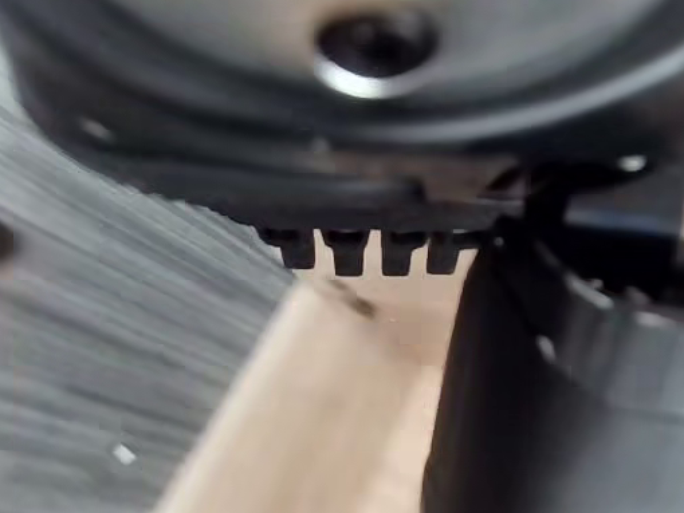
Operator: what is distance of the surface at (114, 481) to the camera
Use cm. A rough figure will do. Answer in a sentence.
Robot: The surface at (114, 481) appears at a camera distance of 59 cm.
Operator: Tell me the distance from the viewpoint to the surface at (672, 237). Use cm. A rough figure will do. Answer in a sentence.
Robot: The range from the camera to the surface at (672, 237) is 5 cm.
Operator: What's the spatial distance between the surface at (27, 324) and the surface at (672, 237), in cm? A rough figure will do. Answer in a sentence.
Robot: The distance separating the surface at (27, 324) and the surface at (672, 237) is roughly 64 cm.
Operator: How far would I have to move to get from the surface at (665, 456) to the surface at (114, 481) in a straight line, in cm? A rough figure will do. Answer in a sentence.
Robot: The surface at (665, 456) and the surface at (114, 481) are 73 cm apart.
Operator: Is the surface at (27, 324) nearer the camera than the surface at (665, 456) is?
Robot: no
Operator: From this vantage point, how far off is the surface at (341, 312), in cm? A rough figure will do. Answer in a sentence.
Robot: In this image, the depth of the surface at (341, 312) is roughly 74 cm.
